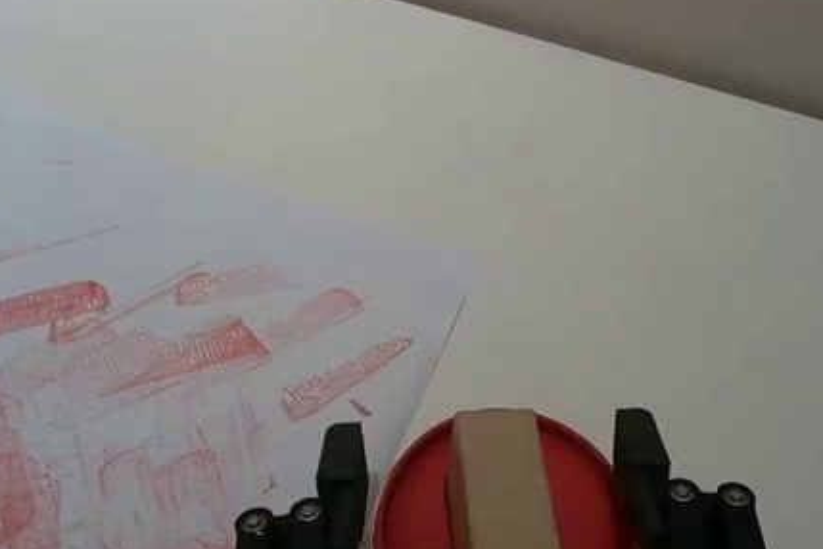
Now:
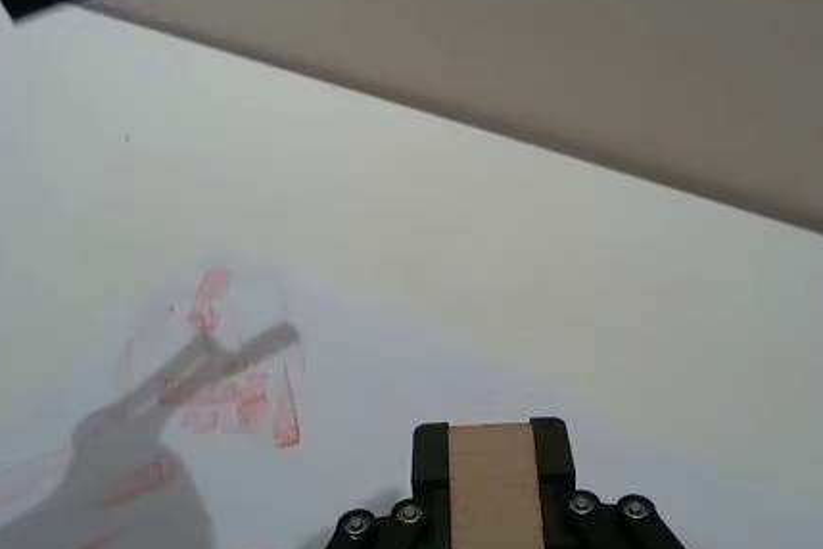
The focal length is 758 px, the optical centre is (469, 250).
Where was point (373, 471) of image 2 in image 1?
out of view
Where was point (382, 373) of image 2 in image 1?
out of view
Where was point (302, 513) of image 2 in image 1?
out of view
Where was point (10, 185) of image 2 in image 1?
out of view
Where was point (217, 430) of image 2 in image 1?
out of view
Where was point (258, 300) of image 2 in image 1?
out of view
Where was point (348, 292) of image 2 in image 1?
out of view
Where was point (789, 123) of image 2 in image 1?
out of view
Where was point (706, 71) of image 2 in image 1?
out of view
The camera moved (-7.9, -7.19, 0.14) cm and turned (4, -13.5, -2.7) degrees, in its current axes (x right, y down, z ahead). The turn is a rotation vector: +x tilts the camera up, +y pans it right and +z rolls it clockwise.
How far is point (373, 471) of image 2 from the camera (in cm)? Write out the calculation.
Match in image 1: out of view, so can't triangulate
Depth by eye ≈ 26.2 cm
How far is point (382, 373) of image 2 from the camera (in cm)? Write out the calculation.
Match in image 1: out of view, so can't triangulate
Depth by eye ≈ 29.0 cm
